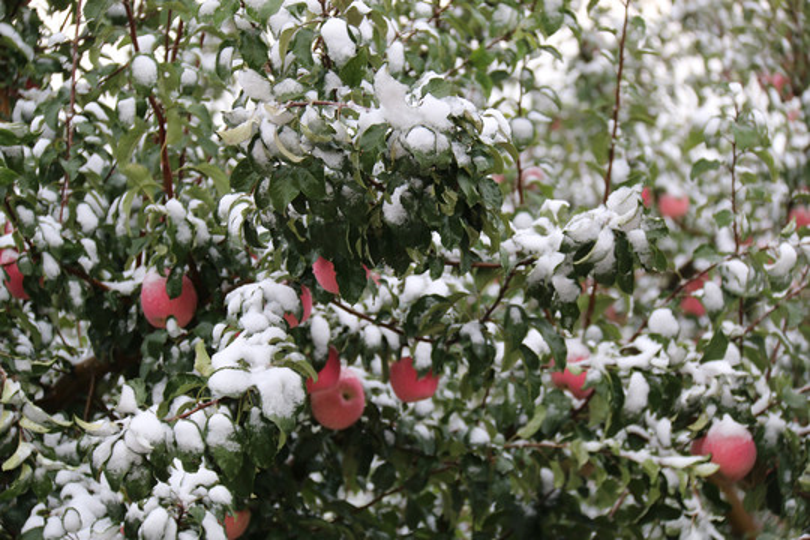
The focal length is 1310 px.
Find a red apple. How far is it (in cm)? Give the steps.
Position in the image: (729, 449)
Edge pixels: (716, 422), (743, 477)
Apparent size = √((743 − 716)² + (477 − 422)²) = 61 px
True size ≈ 8.6 cm
Depth = focal length × true size ÷ apparent size = 1310 × 8.6 ÷ 61 = 184.7 cm
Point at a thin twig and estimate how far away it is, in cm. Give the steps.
Position in the image: (377, 321)
Edge pixels: (332, 302), (432, 342)
Apparent size = √((432 − 332)² + (342 − 302)²) = 108 px
True size ≈ 15.1 cm
Depth = focal length × true size ÷ apparent size = 1310 × 15.1 ÷ 108 = 183.2 cm
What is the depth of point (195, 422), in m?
1.420
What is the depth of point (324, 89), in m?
1.455
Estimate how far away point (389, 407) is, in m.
2.026
